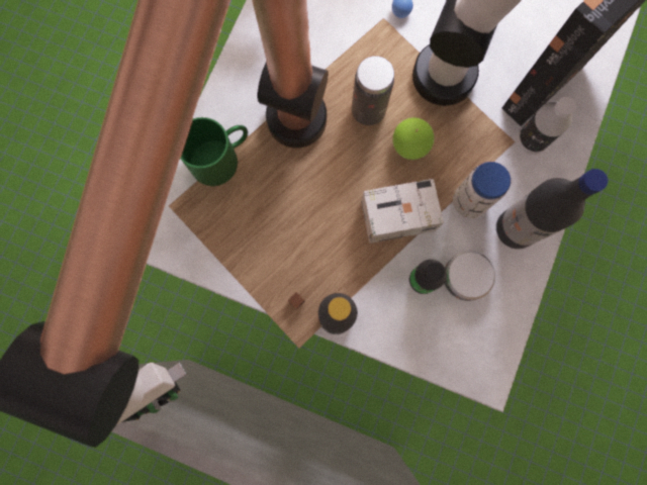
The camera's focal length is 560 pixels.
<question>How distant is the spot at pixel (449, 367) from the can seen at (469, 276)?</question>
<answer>About 16.1 cm</answer>
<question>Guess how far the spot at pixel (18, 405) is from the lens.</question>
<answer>About 47.7 cm</answer>
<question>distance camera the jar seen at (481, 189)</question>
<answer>About 88.5 cm</answer>
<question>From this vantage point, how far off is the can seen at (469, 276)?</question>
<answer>About 96.5 cm</answer>
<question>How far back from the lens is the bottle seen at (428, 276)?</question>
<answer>About 89.0 cm</answer>
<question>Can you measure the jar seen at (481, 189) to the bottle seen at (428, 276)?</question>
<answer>About 16.0 cm</answer>
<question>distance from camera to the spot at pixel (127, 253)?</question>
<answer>About 46.4 cm</answer>
